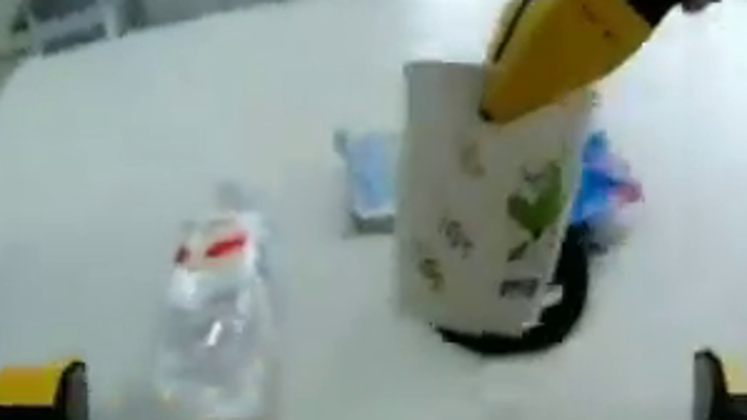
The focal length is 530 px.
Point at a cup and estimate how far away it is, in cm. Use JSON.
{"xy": [485, 191], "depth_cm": 14.9}
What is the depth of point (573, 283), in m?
0.29
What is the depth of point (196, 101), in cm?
62.6
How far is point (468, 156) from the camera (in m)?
0.15
